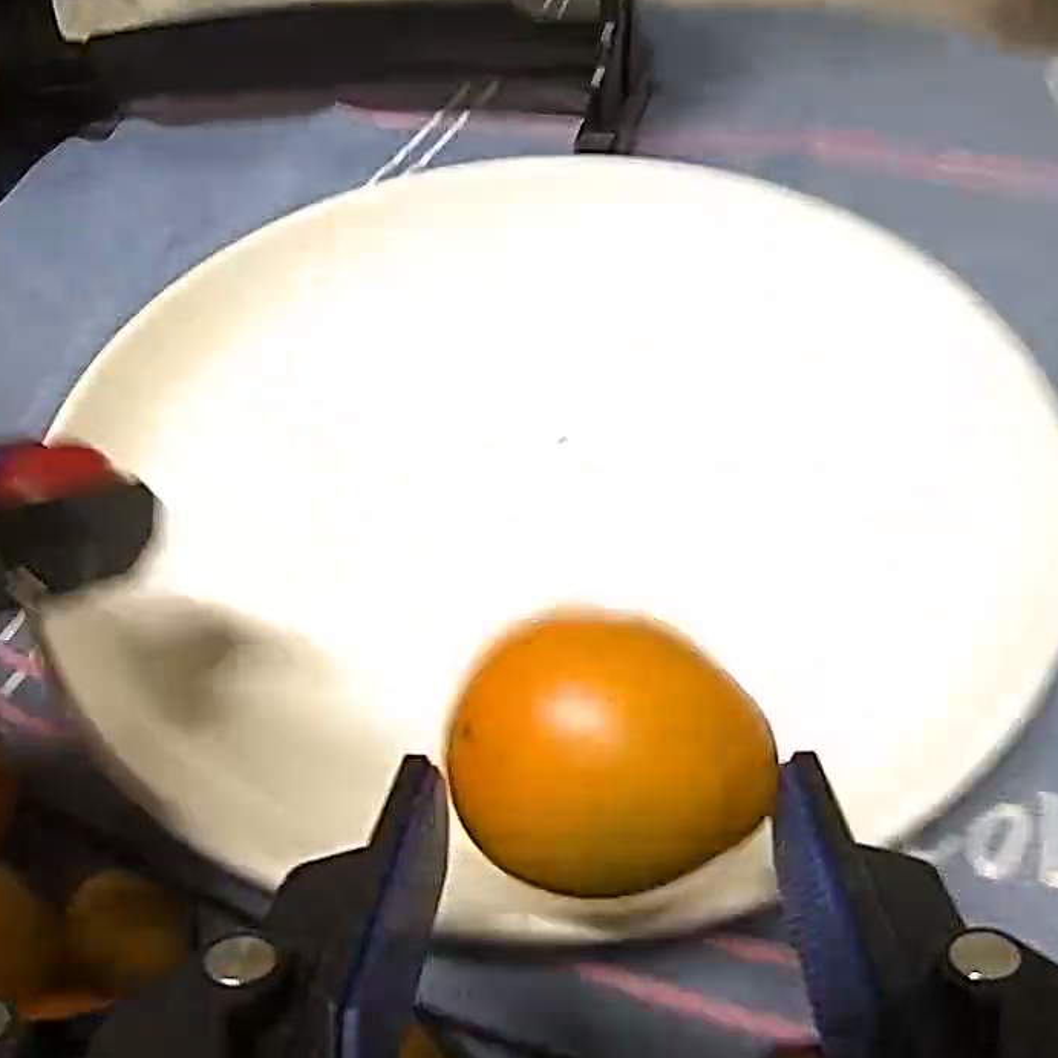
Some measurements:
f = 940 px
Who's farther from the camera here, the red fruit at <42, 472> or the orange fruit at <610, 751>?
the red fruit
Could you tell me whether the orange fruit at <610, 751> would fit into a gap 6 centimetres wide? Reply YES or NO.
YES
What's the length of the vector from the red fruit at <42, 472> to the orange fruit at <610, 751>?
11.5 centimetres
